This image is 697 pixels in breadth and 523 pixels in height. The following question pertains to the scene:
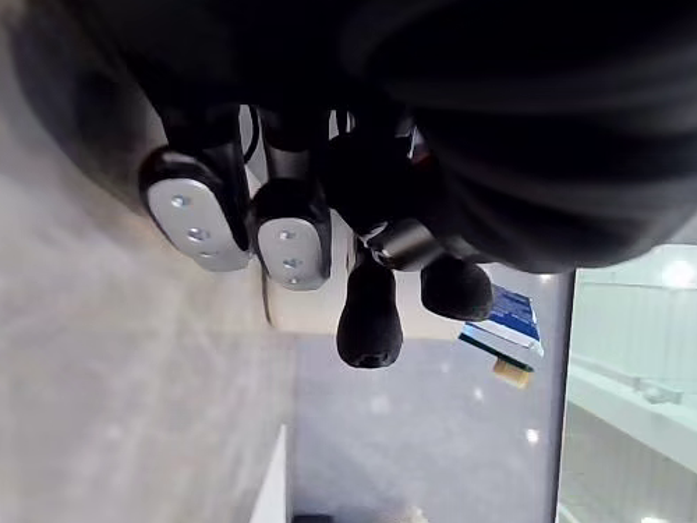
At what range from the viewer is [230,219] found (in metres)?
0.101

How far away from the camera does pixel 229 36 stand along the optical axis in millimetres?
66

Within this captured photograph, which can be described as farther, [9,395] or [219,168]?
[219,168]

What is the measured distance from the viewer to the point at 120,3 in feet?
0.201

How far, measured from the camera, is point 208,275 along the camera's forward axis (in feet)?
0.453

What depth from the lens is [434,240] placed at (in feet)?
0.260

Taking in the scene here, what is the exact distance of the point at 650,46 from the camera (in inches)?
1.66

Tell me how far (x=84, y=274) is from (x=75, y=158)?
19 millimetres

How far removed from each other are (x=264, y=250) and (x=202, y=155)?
0.080ft

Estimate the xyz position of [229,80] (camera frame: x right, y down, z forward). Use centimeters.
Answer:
(-2.0, -3.0, 7.5)

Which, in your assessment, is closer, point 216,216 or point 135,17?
point 135,17

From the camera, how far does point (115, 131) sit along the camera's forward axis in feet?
0.297

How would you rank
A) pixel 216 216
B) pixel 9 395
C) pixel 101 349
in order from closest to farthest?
1. pixel 9 395
2. pixel 101 349
3. pixel 216 216

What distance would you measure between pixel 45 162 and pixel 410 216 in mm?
60

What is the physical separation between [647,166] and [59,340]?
0.085 m

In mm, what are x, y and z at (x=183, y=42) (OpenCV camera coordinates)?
(-25, -33, 68)

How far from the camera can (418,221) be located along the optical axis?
0.262ft

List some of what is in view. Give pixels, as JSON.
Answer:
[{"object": "blue box", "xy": [509, 328]}]
